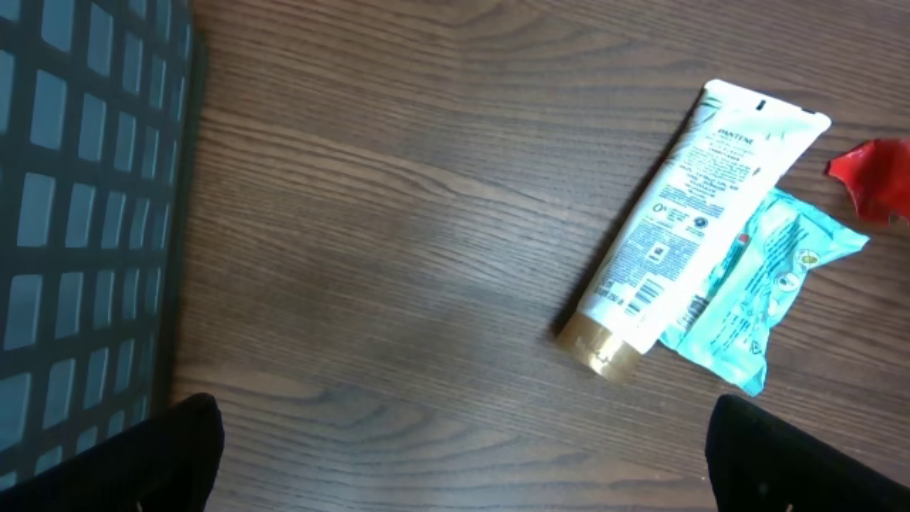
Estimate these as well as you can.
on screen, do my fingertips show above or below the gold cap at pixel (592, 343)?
In the image, the fingertips are below the gold cap at pixel (592, 343).

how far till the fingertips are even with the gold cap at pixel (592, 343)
15.4 cm in the pointing direction.

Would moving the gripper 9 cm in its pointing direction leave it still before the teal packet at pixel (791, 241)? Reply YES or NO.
YES

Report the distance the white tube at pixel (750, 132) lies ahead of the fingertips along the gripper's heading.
22.4 cm.

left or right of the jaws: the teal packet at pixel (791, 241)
Right, I think.

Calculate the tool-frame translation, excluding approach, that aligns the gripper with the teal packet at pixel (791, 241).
The gripper should go 20.6 cm to the right and 4.2 cm down.

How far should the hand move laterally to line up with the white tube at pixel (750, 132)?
Should be 18.5 cm to the right.

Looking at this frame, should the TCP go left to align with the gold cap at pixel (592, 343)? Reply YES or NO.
NO

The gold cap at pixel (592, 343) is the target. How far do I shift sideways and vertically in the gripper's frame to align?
The sideways and vertical offset from the gripper's axis to the gold cap at pixel (592, 343) is 8.1 cm to the right and 9.5 cm down.

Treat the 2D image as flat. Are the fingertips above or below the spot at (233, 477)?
In the 2D image, the fingertips are above the spot at (233, 477).

